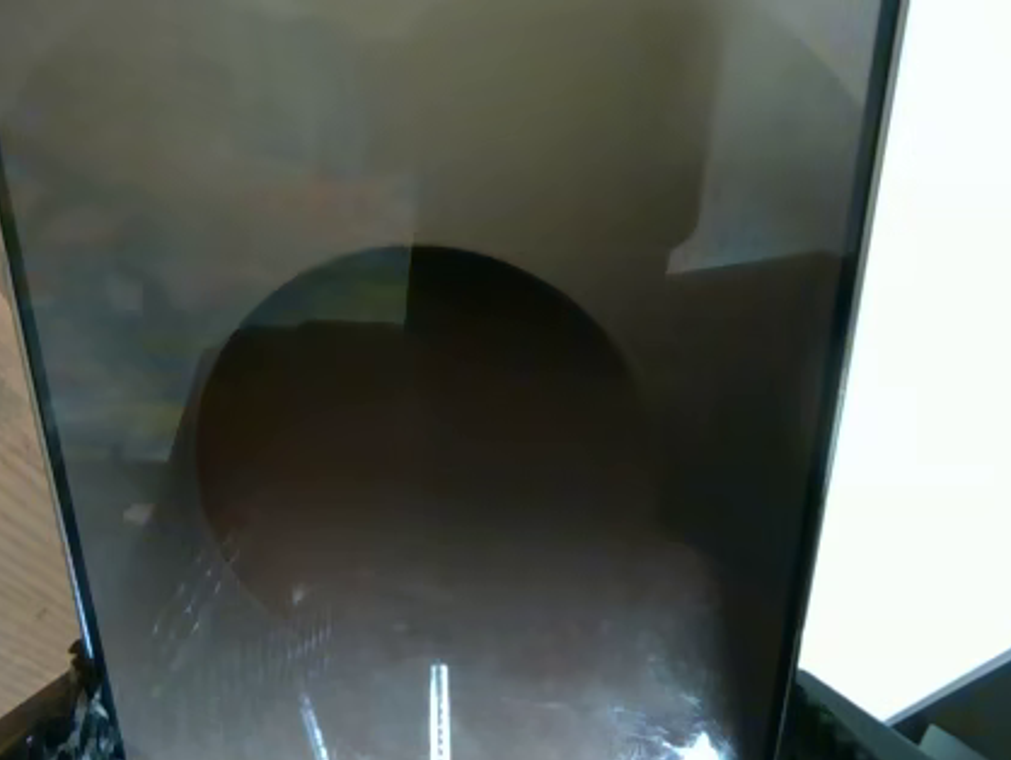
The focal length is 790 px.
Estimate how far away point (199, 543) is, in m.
0.08
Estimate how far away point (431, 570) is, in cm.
8.4
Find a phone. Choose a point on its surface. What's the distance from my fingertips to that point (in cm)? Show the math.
Where the fingertips would meet: pixel (450, 714), depth ≈ 9.5 cm
Phone: pixel (438, 240), depth ≈ 7.4 cm
Forward = object depth - fingertip depth = 7.4 - 9.5 = -2.1 cm
Right of the fingertips ≈ -0.1 cm
Down from the fingertips ≈ -5.2 cm
Distance = √(forward² + right² + down²) = √((-2.1)² + (-0.1)² + (-5.2)²) = 5.6 cm
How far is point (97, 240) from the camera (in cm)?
7.5
